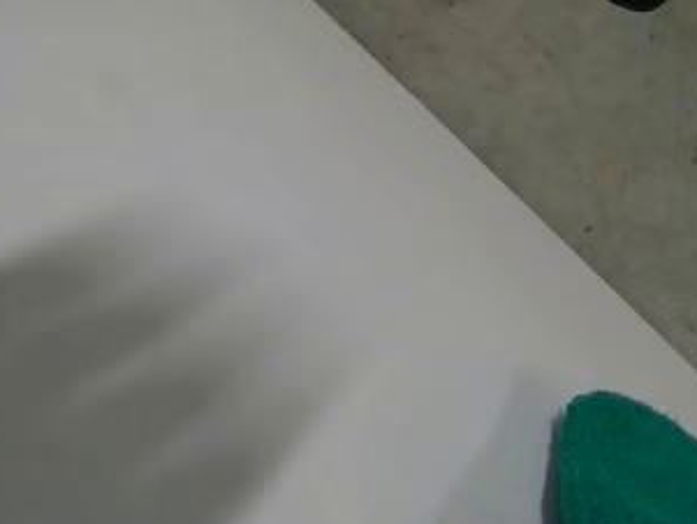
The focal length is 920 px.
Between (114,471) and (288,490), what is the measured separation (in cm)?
5.7

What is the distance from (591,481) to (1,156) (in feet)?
0.74

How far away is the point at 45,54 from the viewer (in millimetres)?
323

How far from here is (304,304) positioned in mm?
331

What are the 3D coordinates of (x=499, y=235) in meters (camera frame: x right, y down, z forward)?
(0.089, -0.017, 0.558)

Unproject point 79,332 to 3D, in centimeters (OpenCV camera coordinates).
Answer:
(-7.1, 1.9, 23.6)

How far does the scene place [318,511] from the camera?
0.26m

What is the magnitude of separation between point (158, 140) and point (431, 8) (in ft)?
1.19

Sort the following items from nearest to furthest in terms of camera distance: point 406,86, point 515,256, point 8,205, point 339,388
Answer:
point 8,205, point 339,388, point 515,256, point 406,86

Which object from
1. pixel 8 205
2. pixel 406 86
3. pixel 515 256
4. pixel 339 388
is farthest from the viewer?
pixel 406 86

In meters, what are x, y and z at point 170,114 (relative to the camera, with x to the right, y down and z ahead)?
(-0.072, -0.059, 0.361)

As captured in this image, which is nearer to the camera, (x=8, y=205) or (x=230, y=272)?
(x=8, y=205)

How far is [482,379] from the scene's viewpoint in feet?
1.28

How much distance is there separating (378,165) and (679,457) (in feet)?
0.70

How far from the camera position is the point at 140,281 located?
271mm

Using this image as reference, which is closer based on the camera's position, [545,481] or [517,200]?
[545,481]

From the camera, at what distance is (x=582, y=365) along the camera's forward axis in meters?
0.50

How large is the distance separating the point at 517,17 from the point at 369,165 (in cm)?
21.7

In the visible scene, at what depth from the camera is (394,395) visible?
0.33m

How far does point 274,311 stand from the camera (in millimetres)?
312

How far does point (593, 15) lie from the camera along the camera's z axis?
617 millimetres

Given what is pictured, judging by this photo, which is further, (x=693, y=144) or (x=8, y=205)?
(x=693, y=144)

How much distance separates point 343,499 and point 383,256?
0.16 m
